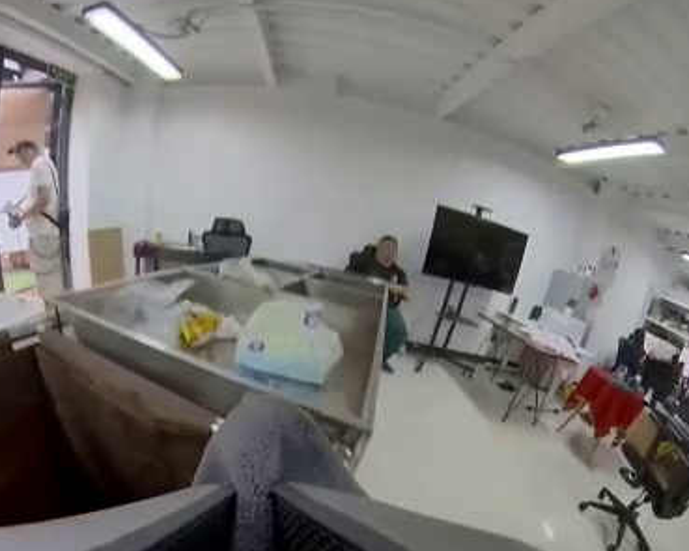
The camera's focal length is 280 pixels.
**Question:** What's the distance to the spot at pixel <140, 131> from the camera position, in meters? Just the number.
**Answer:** 2.65

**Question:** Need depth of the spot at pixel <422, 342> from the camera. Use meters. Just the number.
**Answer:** 3.80

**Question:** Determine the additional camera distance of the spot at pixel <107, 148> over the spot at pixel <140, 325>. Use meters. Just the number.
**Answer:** 1.95

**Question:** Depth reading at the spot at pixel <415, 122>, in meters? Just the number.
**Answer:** 3.33

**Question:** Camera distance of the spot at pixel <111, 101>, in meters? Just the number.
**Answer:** 2.21

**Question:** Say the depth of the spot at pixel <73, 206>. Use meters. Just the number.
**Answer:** 2.07

